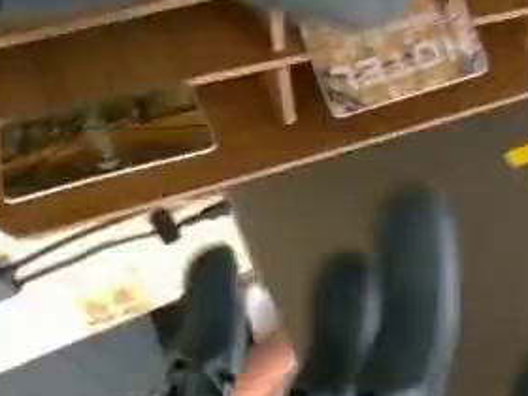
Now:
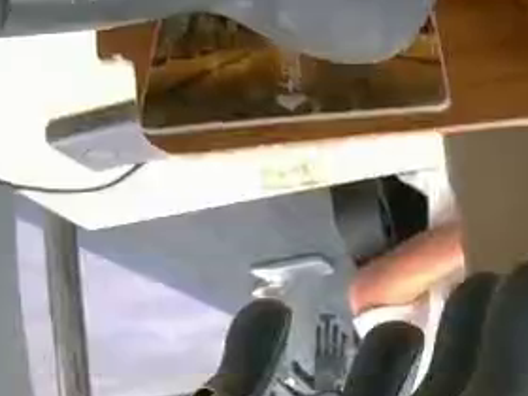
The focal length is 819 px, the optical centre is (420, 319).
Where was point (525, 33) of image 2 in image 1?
[268, 108]
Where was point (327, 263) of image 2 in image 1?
out of view
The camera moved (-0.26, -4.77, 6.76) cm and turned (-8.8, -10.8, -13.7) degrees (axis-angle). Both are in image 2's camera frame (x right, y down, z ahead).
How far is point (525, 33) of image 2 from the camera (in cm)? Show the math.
Same point in image 1: (268, 108)
Lens distortion: small
Corrected for the turn = (268, 108) rotated by (8.8, 10.8, 13.7) degrees = (491, -42)
Parallax in y = -42 - 33 = -75 px
Pixels from centre = -42 - 319 = -361 px
Depth = (focal length · move down - pixels from centre · move ahead) / parallax = (819 · (-4.77) - (-361) · 6.76) / (-75) = (-3906.63 - (-2440.36)) / (-75) = -1466.27 / (-75) = 19.6 cm
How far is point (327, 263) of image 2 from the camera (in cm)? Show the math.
Same point in image 1: out of view, so can't triangulate
Depth by eye ≈ 405.4 cm
